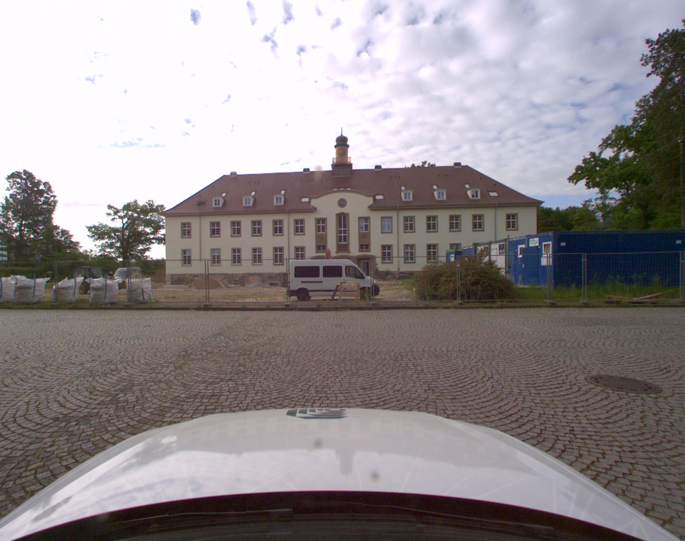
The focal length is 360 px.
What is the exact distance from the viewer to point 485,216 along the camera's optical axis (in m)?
49.2

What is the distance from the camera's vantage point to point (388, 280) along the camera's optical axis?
133 feet

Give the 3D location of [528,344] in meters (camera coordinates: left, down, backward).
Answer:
(-3.50, 1.40, -7.31)

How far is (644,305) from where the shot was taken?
48.8 ft

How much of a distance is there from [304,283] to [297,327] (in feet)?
37.2

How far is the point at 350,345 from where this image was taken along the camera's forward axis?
730 centimetres

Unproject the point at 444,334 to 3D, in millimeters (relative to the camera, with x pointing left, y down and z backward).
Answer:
(-2231, 1419, -8397)

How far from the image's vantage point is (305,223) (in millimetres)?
49300

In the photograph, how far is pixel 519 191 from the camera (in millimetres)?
51034

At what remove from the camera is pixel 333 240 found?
4929 centimetres

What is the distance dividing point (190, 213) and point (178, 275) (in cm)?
873

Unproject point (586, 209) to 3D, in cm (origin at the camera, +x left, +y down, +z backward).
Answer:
(-3871, -979, -6232)

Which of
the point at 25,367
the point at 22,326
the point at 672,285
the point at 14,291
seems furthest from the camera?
the point at 672,285

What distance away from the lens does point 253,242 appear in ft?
162

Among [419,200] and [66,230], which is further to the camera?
[66,230]

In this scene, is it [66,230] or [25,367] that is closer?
[25,367]

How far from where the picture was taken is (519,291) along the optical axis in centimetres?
1712

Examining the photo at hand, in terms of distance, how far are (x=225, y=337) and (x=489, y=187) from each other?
167 feet

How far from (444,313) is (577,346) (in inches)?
223

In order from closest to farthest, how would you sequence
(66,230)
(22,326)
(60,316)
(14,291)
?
1. (22,326)
2. (60,316)
3. (14,291)
4. (66,230)

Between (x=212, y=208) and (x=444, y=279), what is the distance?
4128cm

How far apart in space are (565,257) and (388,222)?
32.0 metres
